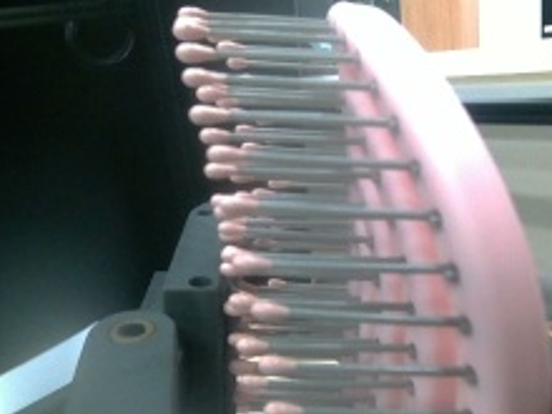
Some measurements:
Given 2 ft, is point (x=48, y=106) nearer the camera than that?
No.
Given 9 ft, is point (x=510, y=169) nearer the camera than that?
Yes.
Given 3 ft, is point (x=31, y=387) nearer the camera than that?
Yes.
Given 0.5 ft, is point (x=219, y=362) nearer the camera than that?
Yes.
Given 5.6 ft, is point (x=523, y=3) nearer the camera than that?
No.
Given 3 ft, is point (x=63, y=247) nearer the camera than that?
No.
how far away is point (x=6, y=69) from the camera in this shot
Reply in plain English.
4.1 ft or so.
